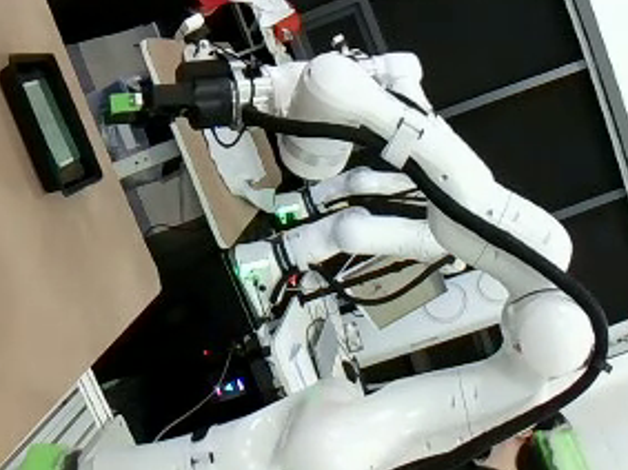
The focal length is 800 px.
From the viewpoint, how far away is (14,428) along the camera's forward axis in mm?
722

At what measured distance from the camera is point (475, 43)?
4.891m

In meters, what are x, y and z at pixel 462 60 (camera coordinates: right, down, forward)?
(0.937, -1.096, 4.933)

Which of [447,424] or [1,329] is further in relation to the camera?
[447,424]

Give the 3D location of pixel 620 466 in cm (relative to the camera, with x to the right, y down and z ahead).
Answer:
(170.1, 128.9, 413.0)

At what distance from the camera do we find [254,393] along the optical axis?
275.1 cm

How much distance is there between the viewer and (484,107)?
500.4 centimetres

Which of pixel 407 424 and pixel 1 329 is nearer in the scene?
pixel 1 329

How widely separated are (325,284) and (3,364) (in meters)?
1.922

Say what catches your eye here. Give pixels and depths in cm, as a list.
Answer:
- tray [49, 123]: 101.2 cm

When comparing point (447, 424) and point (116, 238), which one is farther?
point (116, 238)

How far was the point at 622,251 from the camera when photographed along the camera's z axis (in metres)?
5.178

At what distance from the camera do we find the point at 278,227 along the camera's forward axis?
2.602 metres

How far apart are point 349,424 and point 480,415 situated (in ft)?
0.540

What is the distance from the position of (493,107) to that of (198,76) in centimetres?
420.9

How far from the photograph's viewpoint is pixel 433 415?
0.983 metres

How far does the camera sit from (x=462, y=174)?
0.989m

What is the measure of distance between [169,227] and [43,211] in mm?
2320
